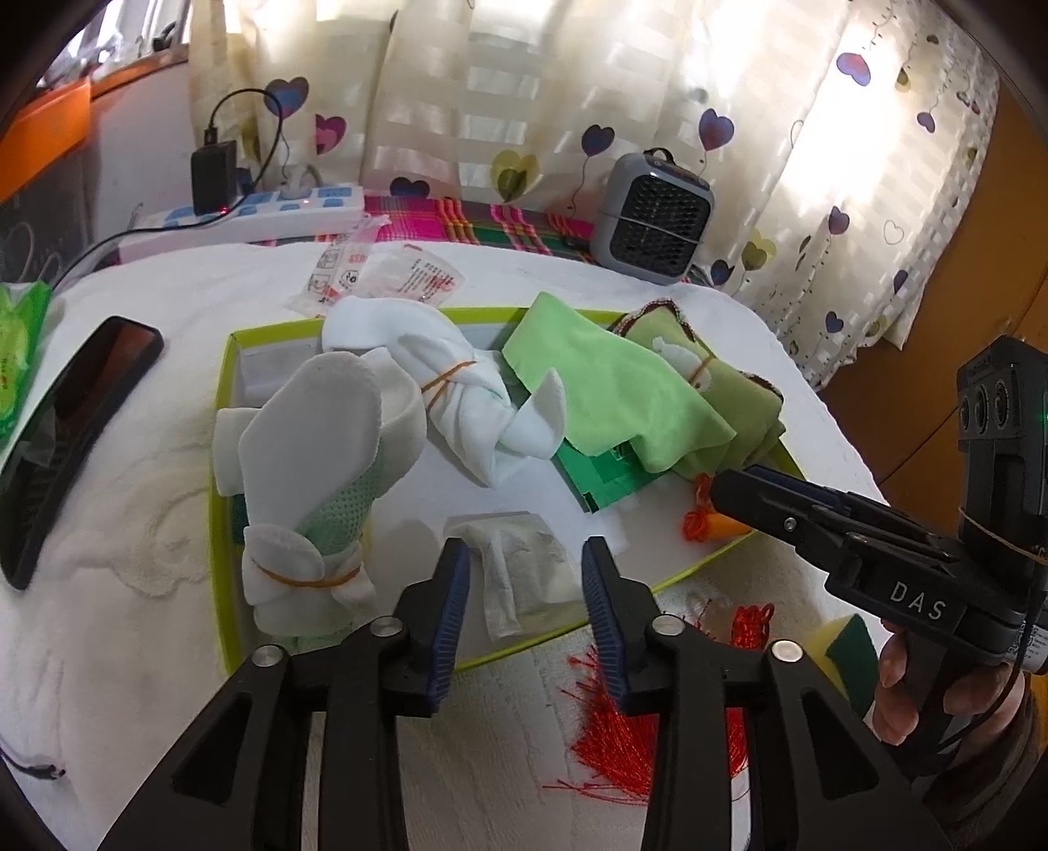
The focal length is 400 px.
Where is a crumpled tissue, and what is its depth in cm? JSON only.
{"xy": [524, 562], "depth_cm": 12.5}
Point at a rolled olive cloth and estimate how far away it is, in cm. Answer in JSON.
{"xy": [713, 386], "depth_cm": 20.2}
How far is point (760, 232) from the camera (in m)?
0.523
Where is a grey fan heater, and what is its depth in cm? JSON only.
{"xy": [655, 215], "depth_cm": 33.8}
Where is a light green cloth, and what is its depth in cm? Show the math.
Location: (610, 386)
Edge pixels: (583, 454), (643, 347)
Size in the image = √((643 - 583)² + (454 - 347)²) = 123 px
Real size ≈ 5.8 cm
Distance from the camera = focal length × real size / size in the image = 400 × 5.8 / 123 = 18.9 cm
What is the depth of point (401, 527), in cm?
14.7
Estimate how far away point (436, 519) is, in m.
0.154
